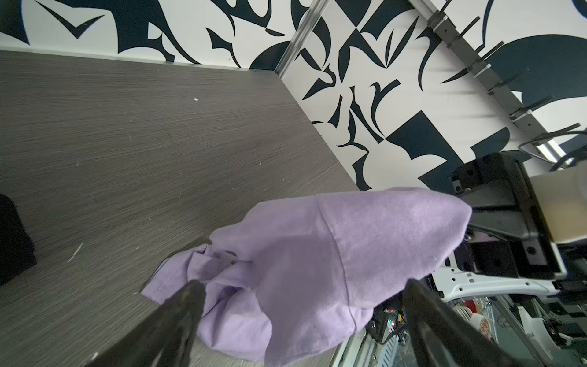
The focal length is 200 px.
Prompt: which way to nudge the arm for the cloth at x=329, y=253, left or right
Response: right

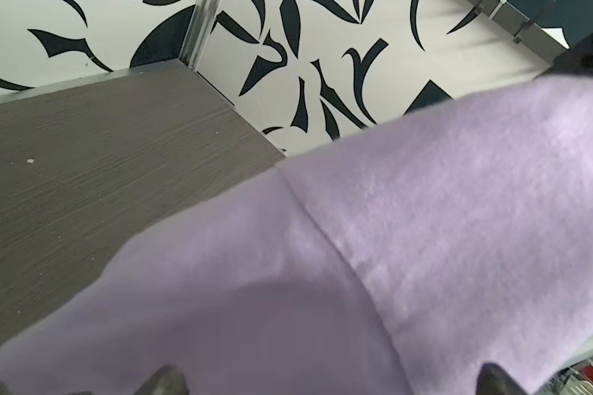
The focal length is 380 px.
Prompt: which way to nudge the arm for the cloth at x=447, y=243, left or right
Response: right

